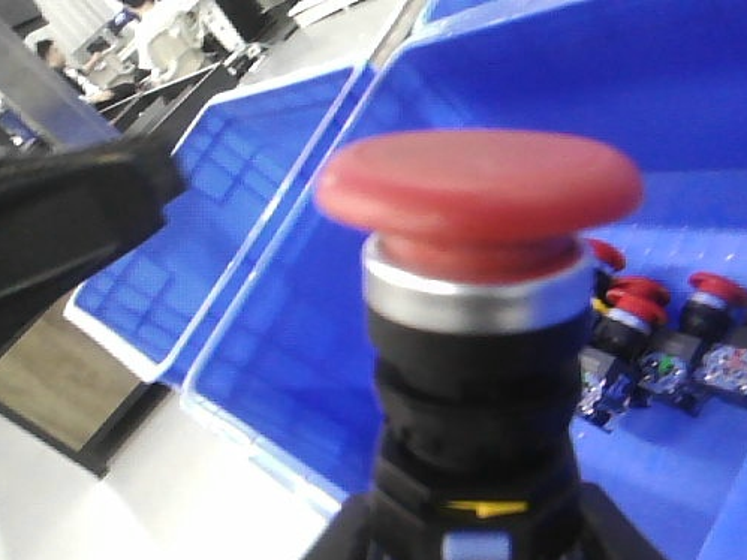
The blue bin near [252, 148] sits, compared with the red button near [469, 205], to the left in the photo.
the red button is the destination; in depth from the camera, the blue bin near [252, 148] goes closer
